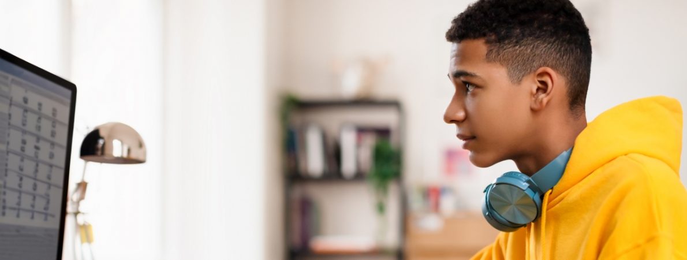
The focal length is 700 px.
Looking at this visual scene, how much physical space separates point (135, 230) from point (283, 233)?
1344 mm

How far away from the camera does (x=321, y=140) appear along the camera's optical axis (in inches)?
163

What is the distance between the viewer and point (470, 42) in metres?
1.19

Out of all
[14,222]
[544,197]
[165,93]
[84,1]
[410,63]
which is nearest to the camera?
[14,222]

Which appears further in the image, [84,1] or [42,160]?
[84,1]

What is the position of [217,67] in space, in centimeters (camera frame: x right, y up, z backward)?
(-66, 32, -368)

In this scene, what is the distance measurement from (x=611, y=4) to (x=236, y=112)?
2.37 metres

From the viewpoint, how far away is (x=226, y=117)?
3713 millimetres

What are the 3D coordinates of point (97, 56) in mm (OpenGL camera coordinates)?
(-967, 287, -2758)

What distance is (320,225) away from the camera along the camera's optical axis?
174 inches

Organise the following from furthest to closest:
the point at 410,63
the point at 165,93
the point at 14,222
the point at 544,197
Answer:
the point at 410,63 → the point at 165,93 → the point at 544,197 → the point at 14,222

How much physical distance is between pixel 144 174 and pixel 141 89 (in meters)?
0.38

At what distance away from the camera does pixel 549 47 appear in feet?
3.86

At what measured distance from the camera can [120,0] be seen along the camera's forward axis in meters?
3.03

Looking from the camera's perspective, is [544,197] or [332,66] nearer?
[544,197]

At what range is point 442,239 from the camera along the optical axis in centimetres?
409

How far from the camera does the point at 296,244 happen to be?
14.0 feet

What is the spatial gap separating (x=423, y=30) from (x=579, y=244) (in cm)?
348

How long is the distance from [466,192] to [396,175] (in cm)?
52

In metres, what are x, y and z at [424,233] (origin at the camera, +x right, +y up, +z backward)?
(0.47, -0.60, -4.11)

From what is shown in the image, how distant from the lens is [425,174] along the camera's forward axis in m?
4.41

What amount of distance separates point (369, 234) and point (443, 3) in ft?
5.02

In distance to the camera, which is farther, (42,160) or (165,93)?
(165,93)
